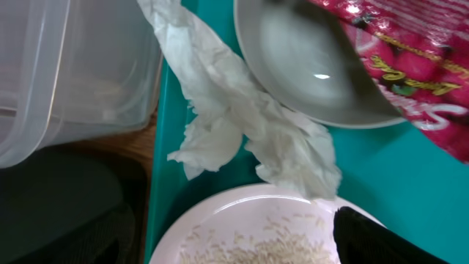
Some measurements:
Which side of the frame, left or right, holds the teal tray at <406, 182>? right
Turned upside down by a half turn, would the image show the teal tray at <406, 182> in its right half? no
